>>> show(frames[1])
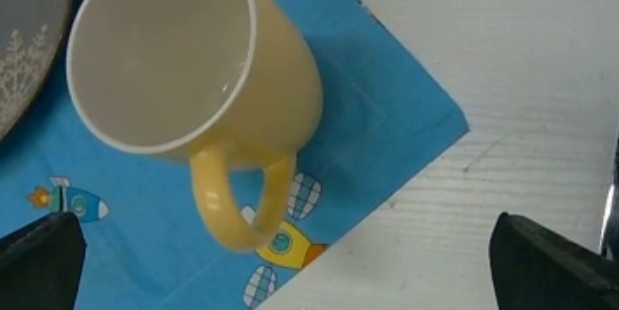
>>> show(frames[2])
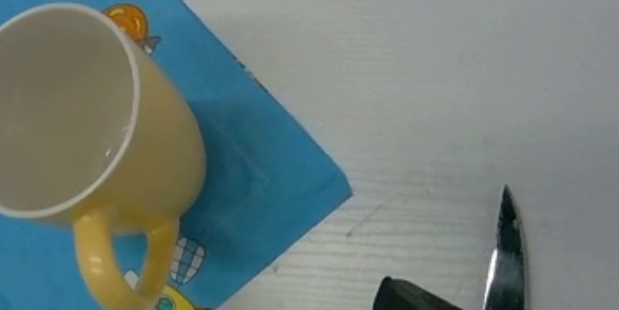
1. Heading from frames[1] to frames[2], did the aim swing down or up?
up
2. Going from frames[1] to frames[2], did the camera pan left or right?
right
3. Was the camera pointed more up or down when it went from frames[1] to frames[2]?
up
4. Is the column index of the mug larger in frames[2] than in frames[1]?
no
